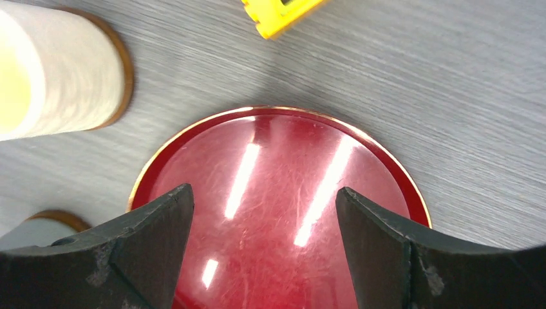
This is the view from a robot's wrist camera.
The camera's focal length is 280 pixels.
Q1. what depth is the red tray at 266,159 at
Round it. Say it as you would aloud.
A1. twenty-seven centimetres

